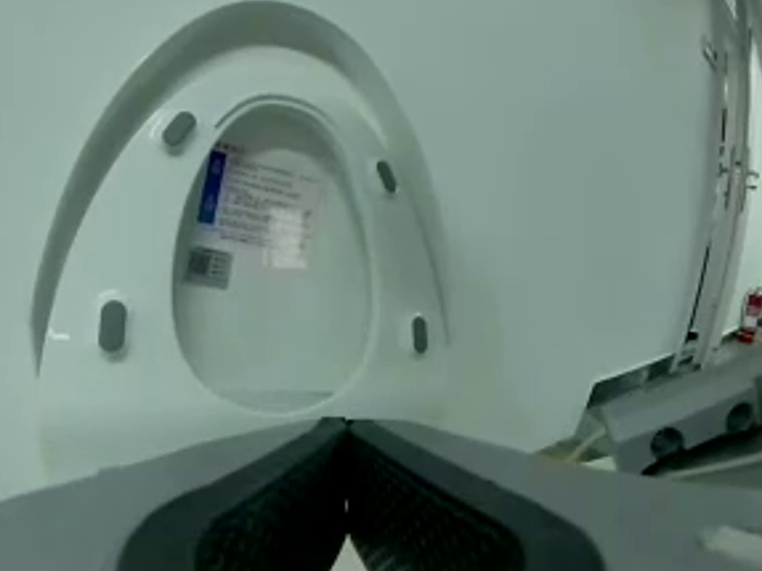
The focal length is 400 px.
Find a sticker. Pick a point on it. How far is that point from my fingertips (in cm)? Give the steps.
Where the fingertips would meet: at (362, 414), depth ≈ 11.0 cm
Sticker: at (258, 205), depth ≈ 43.0 cm
Ahead = object depth - fingertip depth = 43.0 - 11.0 = 32.0 cm
Right of the fingertips ≈ -9.1 cm
Down from the fingertips ≈ -8.0 cm
Straight-line distance = √(ahead² + right² + down²) = √(32.0² + (-9.1)² + (-8.0)²) = 34.2 cm
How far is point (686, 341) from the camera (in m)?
1.520
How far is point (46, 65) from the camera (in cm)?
37.2
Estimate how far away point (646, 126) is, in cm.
101.0
